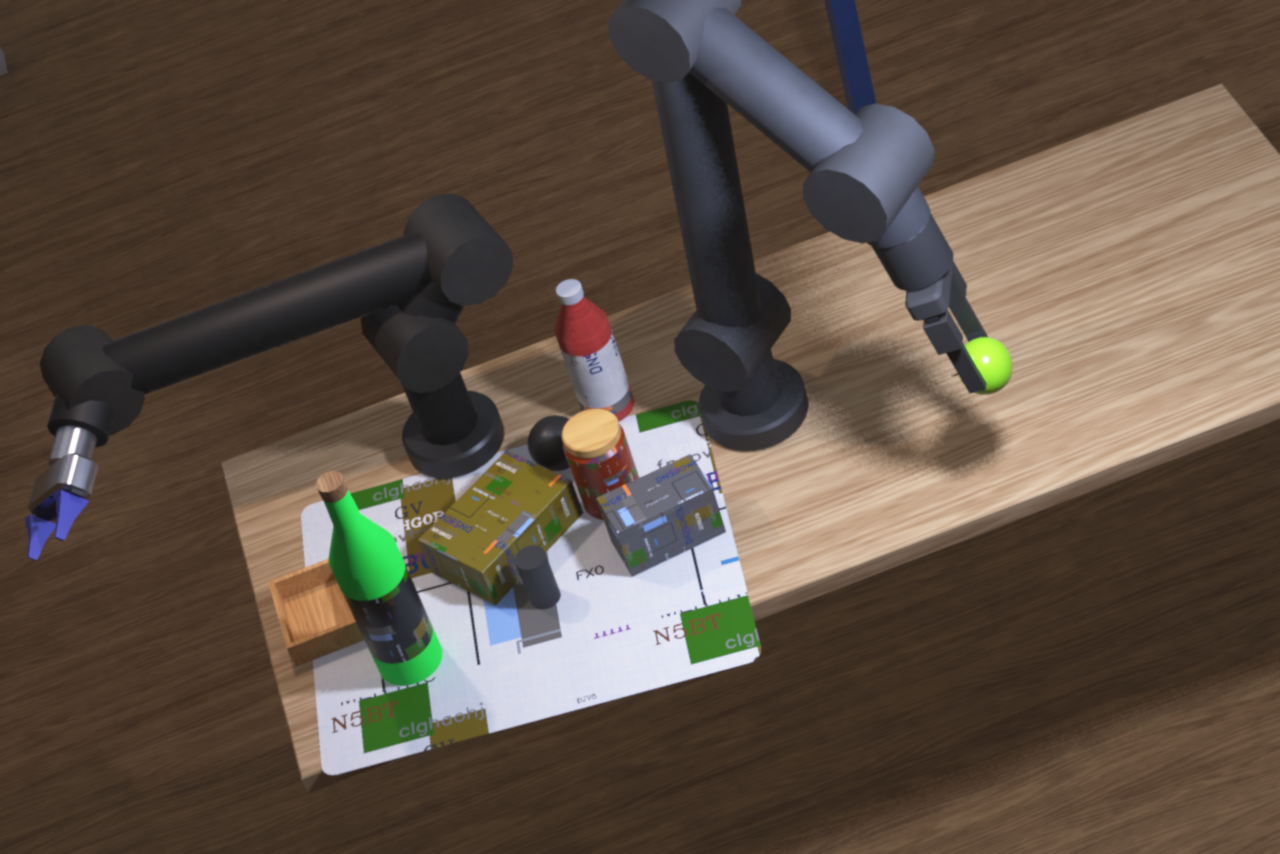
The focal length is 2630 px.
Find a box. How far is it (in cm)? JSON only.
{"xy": [499, 525], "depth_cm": 301.7}
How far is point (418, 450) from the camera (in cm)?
316.9
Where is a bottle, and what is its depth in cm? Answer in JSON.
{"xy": [591, 353], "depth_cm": 309.2}
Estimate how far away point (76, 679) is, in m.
4.077
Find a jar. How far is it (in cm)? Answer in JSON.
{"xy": [597, 456], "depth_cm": 298.9}
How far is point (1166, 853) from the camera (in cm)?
341.2
